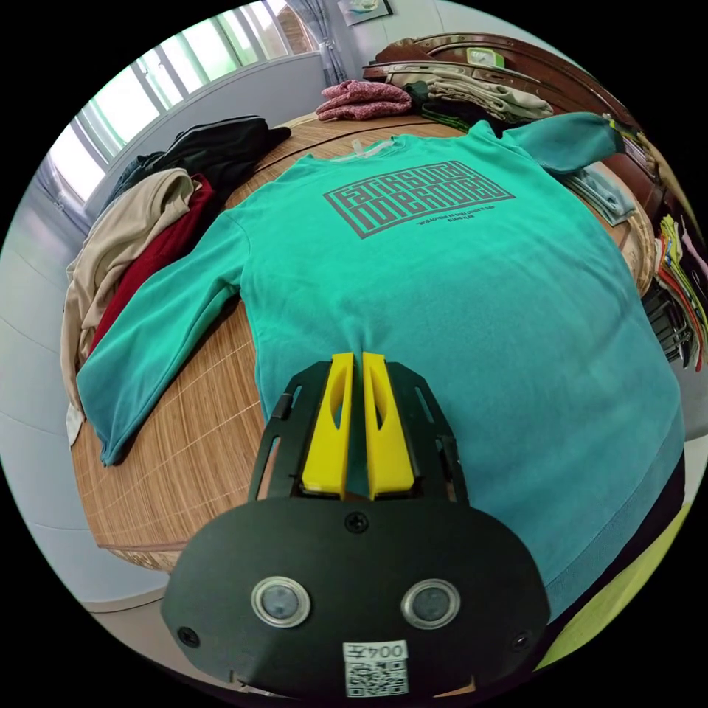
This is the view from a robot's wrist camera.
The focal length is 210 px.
closer to viewer the spot at <251, 291> vs the spot at <292, 366>: the spot at <292, 366>
relative depth the spot at <249, 292> wrt the spot at <391, 352>: 4.5cm
the spot at <422, 194> camera range: 23.7cm
depth to the spot at <186, 245>: 28.4cm
